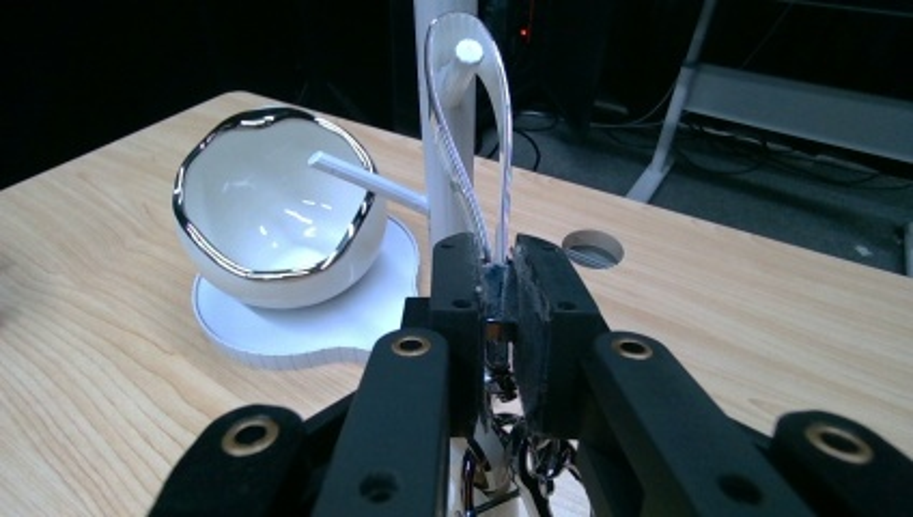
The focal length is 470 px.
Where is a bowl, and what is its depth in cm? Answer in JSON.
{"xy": [281, 227], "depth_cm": 35.2}
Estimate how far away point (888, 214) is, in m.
1.473
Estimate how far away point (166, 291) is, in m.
0.361
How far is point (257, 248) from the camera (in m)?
0.337
